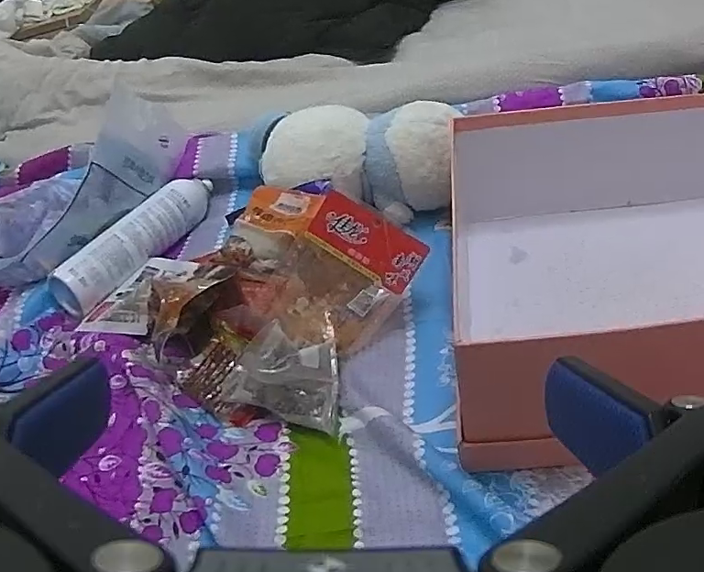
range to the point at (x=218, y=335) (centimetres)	57.5
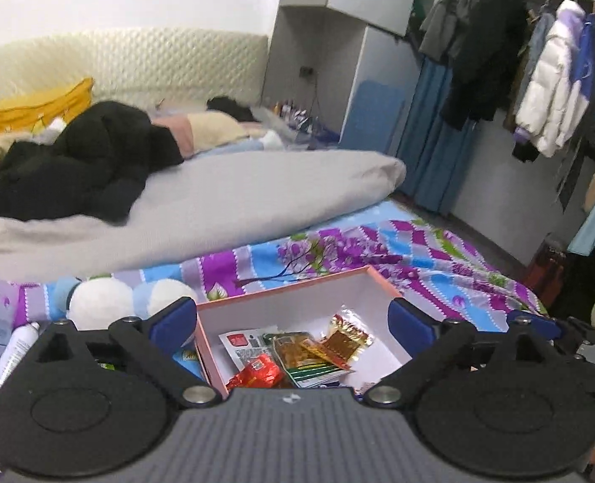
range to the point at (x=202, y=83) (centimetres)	166.2
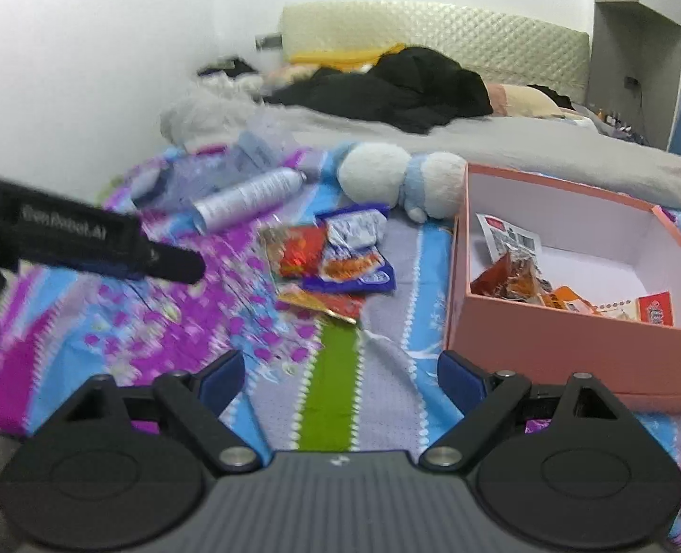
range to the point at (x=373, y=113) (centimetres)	81.1
